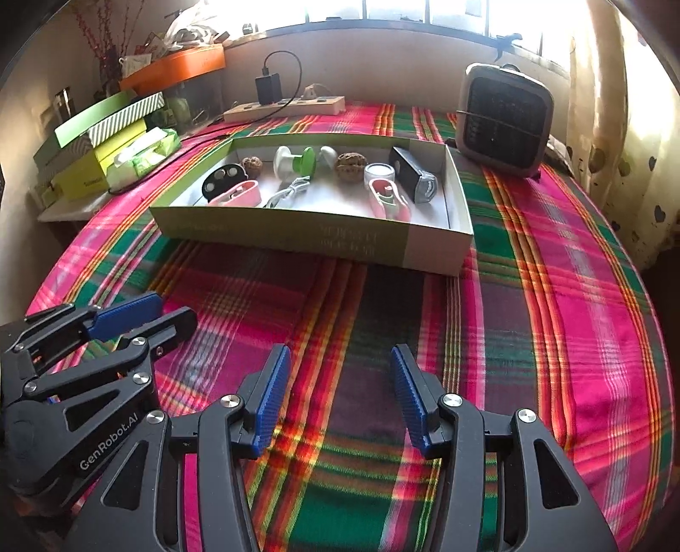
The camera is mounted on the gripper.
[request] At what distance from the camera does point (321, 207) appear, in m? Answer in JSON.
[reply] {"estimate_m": 0.205}
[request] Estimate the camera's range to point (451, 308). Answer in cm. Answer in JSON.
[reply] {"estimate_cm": 14.2}
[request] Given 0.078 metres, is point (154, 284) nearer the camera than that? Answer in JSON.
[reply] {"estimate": false}
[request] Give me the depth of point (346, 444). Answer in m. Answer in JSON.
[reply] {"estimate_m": 0.100}
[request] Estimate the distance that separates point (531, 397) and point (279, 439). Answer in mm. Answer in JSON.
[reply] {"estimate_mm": 131}
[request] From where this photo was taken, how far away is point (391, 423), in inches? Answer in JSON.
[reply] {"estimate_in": 4.1}
